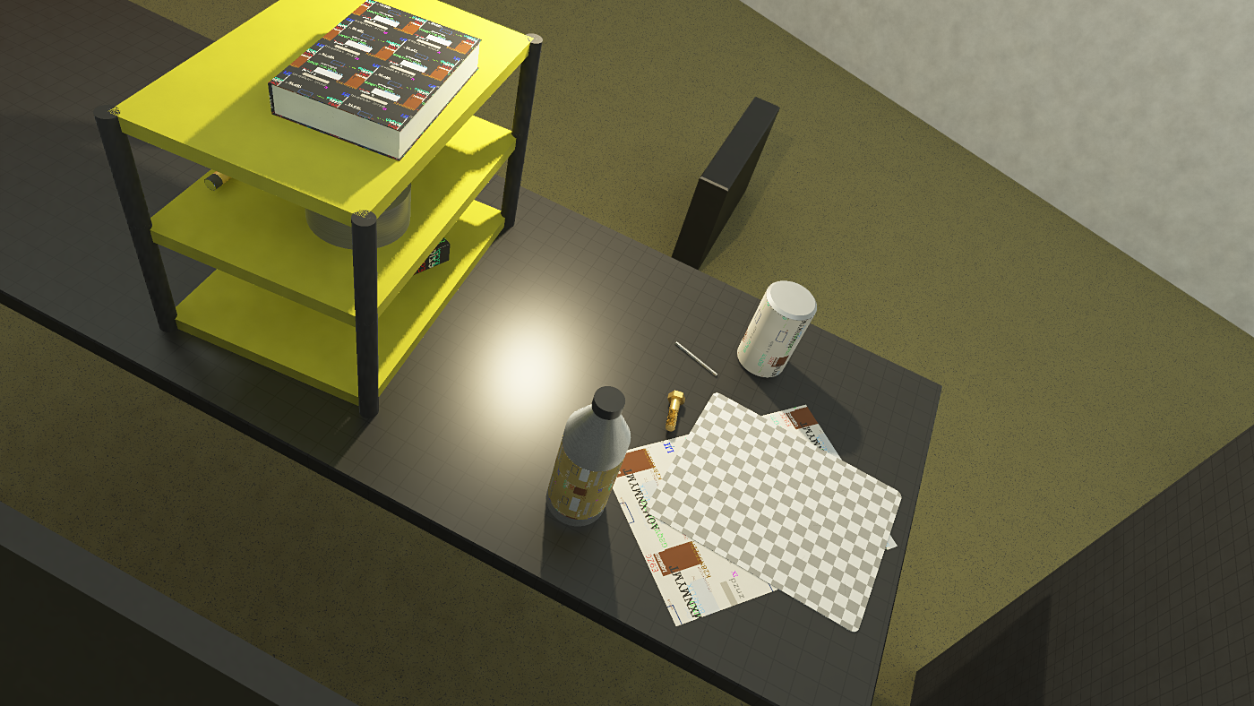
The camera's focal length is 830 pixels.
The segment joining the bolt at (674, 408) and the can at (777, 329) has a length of 16.1 cm.
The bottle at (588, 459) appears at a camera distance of 79.5 cm.
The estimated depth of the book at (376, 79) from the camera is 79.0 cm.
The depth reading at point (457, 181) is 97.8 cm.
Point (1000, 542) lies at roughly 191.7 cm from the camera.
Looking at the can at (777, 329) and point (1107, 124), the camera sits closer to the can at (777, 329).
